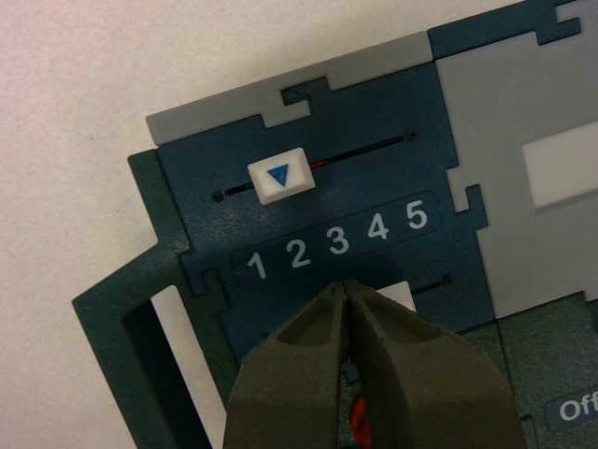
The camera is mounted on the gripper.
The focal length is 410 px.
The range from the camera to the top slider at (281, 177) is 5.0 in.
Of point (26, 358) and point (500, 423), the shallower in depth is point (500, 423).
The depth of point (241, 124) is 5.4 in.
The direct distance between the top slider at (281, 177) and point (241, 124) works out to 1.0 in.
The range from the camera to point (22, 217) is 9.0 in.
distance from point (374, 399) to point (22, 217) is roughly 8.5 in
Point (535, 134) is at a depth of 5.6 in.
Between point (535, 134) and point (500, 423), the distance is 4.5 in.
